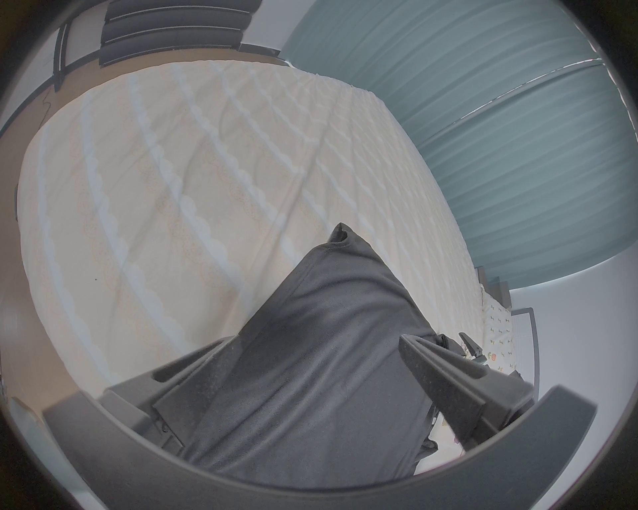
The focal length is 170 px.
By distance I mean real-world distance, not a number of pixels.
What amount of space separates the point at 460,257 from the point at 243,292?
3.414ft

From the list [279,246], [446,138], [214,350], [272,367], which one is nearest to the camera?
[214,350]

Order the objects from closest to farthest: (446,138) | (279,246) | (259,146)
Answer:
1. (279,246)
2. (259,146)
3. (446,138)

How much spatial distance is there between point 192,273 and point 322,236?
16.2cm

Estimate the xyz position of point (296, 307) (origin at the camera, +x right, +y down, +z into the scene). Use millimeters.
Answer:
(-24, 57, 184)

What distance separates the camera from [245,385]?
12.9 cm

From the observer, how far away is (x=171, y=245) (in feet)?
0.429

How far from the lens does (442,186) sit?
1169 mm

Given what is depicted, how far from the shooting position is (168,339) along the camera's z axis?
110 mm

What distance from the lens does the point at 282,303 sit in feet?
0.578

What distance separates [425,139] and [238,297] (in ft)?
5.143

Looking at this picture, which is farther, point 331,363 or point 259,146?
point 259,146

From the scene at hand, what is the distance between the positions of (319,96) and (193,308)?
0.538 metres

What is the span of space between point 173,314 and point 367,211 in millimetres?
326

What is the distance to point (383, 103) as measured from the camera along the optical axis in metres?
0.808

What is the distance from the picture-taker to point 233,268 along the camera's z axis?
0.161 metres

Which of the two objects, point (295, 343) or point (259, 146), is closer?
point (295, 343)

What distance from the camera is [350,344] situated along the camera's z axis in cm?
21.3

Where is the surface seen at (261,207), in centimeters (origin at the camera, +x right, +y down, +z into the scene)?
(-6.7, -5.7, 19.6)

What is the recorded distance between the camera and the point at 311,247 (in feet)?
0.724

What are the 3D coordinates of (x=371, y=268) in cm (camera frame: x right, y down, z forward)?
(8.2, 2.0, 26.1)

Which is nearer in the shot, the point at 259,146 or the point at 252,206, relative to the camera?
the point at 252,206

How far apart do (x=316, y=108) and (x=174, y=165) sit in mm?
348
